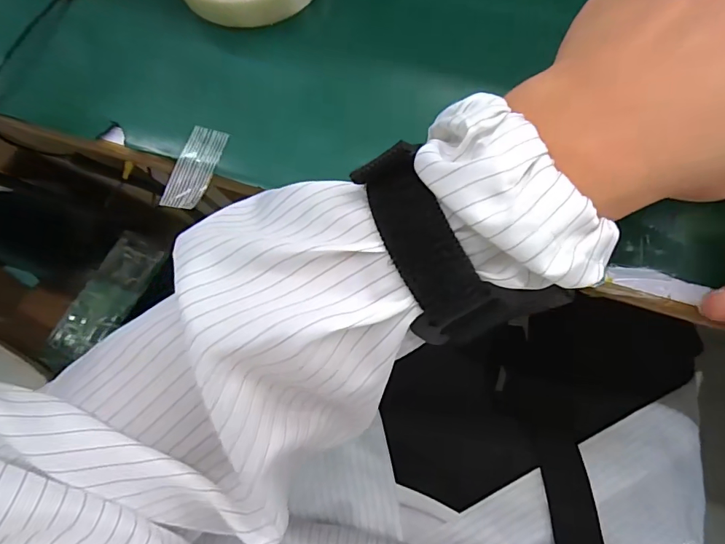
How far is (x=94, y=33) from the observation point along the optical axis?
25.9 cm

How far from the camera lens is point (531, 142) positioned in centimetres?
12.3

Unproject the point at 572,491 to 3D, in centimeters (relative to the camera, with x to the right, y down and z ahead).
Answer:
(14.6, 15.0, 31.6)

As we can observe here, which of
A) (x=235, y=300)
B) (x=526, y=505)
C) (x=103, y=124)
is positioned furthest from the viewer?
(x=526, y=505)

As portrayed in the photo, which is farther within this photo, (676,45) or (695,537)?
(695,537)

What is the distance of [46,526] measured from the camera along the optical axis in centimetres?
16.2

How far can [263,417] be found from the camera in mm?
151

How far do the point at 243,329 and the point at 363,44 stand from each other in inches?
7.53

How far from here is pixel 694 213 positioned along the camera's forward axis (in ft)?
0.68

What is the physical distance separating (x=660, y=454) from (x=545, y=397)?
0.09 meters

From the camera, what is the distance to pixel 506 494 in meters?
0.32

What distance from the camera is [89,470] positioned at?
15.2 cm

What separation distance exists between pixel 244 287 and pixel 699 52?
0.15 meters

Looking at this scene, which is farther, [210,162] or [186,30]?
[186,30]

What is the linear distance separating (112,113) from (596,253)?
0.821ft

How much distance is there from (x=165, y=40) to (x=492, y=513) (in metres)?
0.36

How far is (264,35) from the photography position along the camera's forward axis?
258 millimetres

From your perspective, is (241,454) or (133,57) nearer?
(241,454)

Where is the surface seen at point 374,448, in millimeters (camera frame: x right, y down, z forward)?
(11, 124, 337)

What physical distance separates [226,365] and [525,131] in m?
0.11

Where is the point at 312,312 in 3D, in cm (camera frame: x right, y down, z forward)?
(-1.4, 1.1, 13.9)

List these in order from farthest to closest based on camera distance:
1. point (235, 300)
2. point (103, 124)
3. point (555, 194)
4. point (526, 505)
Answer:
1. point (526, 505)
2. point (103, 124)
3. point (235, 300)
4. point (555, 194)

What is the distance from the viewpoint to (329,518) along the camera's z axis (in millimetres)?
317
